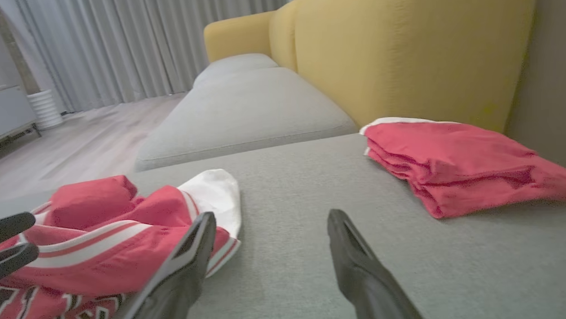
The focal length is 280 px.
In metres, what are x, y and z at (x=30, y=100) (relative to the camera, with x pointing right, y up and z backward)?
(-2.492, 0.591, -2.645)

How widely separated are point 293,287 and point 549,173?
0.245 metres

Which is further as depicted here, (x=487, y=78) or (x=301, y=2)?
(x=301, y=2)

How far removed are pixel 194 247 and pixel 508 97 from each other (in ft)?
2.551

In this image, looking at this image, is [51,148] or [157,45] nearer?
[51,148]

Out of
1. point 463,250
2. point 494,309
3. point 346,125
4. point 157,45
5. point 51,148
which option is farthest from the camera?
point 157,45

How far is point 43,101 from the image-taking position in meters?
2.729

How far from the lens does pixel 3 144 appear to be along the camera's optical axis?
2.526m

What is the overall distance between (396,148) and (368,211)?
0.312 feet

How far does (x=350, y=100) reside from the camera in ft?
2.593

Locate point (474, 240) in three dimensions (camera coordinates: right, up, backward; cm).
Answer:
(16.0, -6.7, -23.0)

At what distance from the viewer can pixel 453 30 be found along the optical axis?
22.20 inches

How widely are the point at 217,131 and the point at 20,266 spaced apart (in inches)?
22.32

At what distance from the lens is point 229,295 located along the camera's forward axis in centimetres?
20.0

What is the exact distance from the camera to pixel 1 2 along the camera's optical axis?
2.825 m

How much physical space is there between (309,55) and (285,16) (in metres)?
0.668

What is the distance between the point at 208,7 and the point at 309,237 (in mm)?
3726

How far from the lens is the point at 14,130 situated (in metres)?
2.269

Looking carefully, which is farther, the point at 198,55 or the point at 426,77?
the point at 198,55

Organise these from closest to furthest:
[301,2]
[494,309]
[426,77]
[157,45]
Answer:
[494,309] < [426,77] < [301,2] < [157,45]

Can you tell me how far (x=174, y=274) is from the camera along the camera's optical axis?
7.4cm

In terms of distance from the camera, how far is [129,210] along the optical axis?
0.696 feet

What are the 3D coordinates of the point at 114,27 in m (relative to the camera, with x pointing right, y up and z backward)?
(-1.951, 1.526, -3.293)
